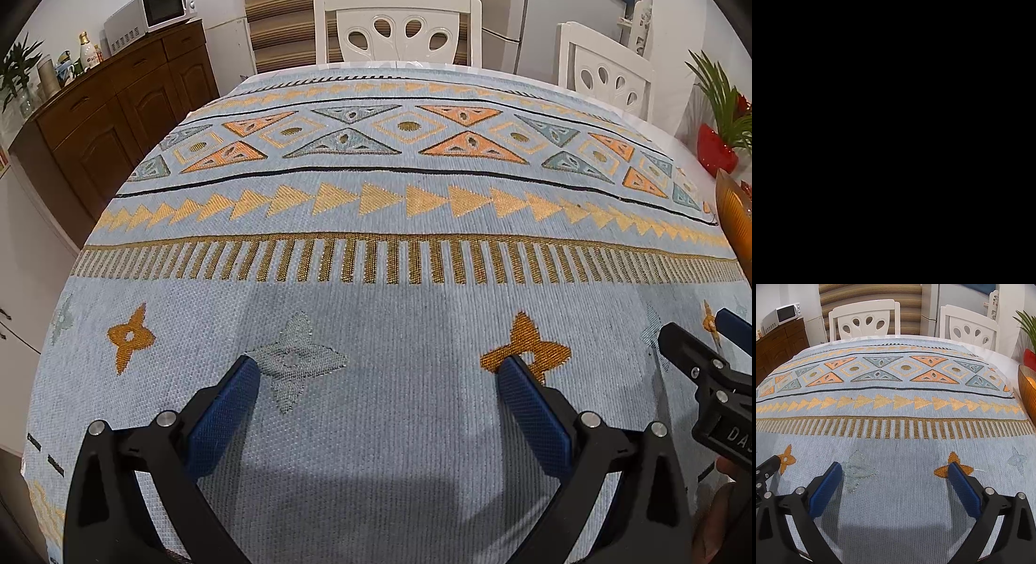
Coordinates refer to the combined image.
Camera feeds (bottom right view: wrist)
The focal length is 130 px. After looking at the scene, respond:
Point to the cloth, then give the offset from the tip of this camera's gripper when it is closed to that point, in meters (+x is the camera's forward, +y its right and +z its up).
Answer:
(894, 435), offset (0.017, -0.002, 0.027)

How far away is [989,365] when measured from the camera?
0.263 meters

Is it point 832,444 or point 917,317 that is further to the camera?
point 917,317

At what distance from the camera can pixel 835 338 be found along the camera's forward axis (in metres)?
0.543

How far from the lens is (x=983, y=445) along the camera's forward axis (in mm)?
134

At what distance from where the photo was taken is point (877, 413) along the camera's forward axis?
6.50 inches

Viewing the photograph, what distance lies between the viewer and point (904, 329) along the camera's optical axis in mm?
1369

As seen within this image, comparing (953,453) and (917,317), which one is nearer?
(953,453)

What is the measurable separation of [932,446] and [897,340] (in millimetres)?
381

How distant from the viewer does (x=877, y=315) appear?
48.3cm

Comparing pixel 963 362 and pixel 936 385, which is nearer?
pixel 936 385

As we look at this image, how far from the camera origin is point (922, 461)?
0.413 feet

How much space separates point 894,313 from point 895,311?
0.019 meters

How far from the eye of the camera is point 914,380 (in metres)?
0.212

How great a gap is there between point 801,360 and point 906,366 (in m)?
0.330

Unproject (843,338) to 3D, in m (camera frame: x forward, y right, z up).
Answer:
(0.546, -0.267, 0.441)

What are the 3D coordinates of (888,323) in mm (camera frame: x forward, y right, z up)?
(512, -34, 487)

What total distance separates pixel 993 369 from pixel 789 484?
17.76 inches
